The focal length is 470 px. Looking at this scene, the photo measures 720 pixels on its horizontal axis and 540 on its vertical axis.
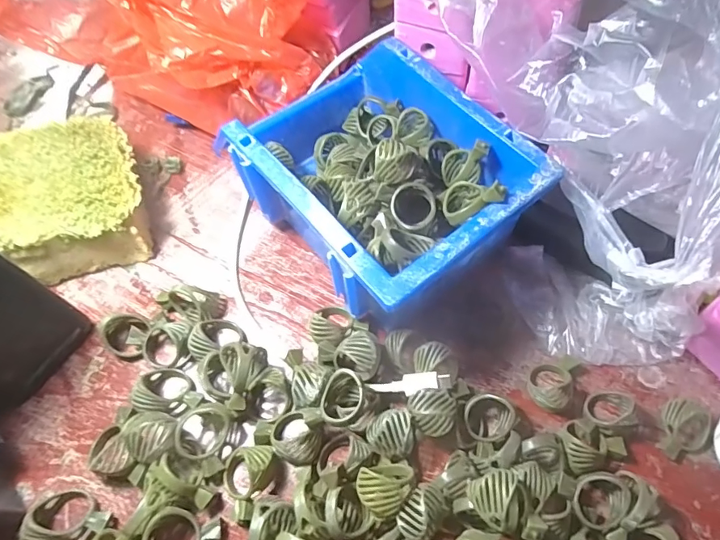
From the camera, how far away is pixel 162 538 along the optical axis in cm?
23.9

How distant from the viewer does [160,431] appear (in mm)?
241

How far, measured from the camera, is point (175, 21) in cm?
30.5

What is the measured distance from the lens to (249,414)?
0.26m

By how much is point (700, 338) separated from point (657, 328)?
1.00 inches

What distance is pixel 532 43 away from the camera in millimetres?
243

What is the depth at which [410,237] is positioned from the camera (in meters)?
0.24

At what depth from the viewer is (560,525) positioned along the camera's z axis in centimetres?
21.2

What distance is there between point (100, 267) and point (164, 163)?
8.5 centimetres

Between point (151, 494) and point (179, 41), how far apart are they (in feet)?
0.84

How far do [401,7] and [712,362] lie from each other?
0.28 meters

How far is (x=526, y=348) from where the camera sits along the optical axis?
0.27 m

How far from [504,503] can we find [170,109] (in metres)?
0.34

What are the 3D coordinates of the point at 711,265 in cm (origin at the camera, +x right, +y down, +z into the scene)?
(13.8, -0.2, 17.2)

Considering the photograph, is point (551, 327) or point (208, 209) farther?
point (208, 209)

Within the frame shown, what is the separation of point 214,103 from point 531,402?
288mm

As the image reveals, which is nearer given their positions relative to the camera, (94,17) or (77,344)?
(77,344)

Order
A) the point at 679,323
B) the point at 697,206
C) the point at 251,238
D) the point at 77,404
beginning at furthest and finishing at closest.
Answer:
the point at 251,238, the point at 77,404, the point at 679,323, the point at 697,206

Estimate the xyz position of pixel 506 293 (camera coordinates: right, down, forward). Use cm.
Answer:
(9.2, 1.5, 28.7)

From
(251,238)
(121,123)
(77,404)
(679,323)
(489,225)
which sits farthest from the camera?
(121,123)

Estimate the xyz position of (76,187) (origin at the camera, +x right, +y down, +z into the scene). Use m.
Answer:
(-0.165, -0.048, 0.295)

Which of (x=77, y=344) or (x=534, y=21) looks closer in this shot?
(x=534, y=21)

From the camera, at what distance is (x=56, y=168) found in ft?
0.99
